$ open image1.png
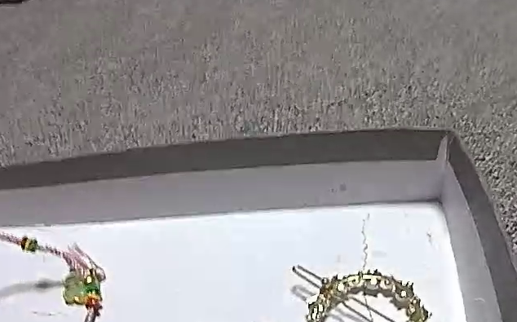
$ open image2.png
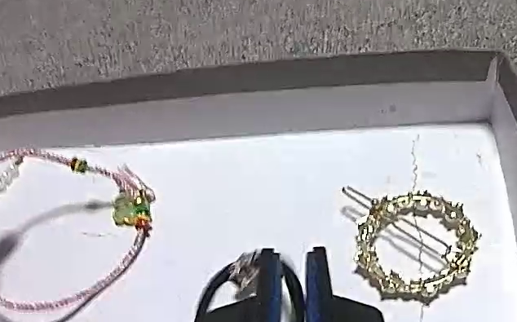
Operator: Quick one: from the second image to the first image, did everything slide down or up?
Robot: Down.
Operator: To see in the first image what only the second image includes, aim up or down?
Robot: Down.
